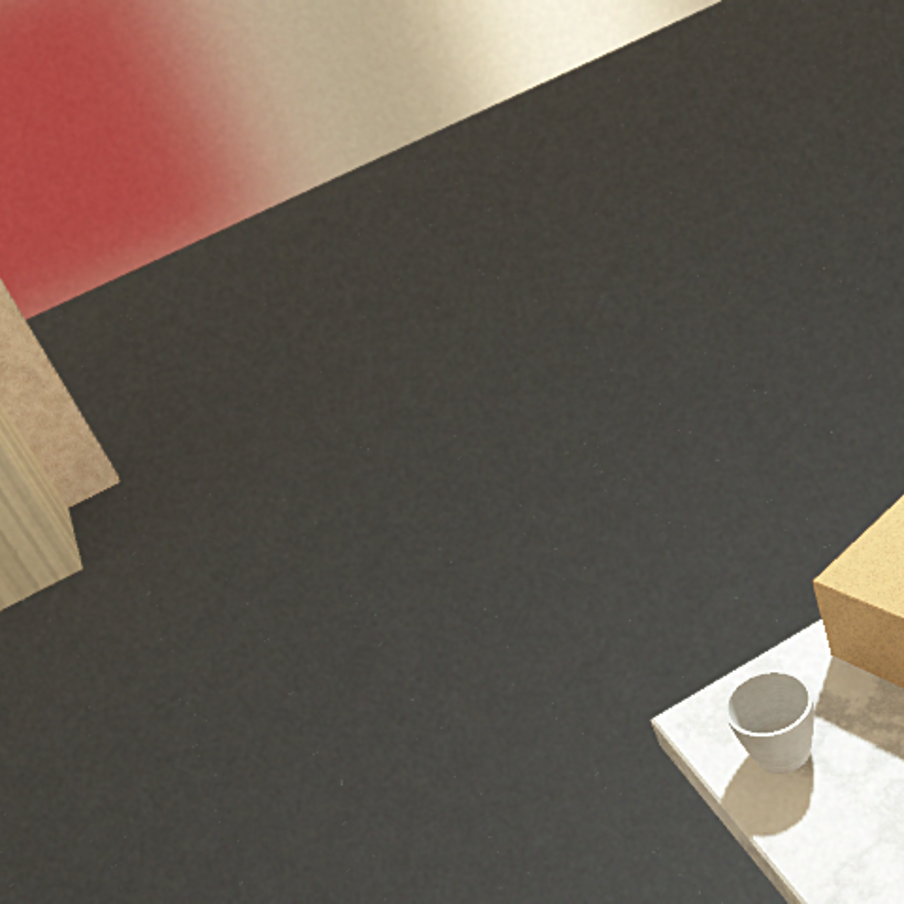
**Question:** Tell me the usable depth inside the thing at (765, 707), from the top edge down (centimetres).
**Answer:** 3.4

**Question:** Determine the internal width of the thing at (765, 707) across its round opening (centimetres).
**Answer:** 4.8

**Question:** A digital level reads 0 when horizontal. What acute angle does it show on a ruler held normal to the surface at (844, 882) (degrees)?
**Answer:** 90

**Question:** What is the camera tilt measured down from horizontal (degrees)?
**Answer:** 30

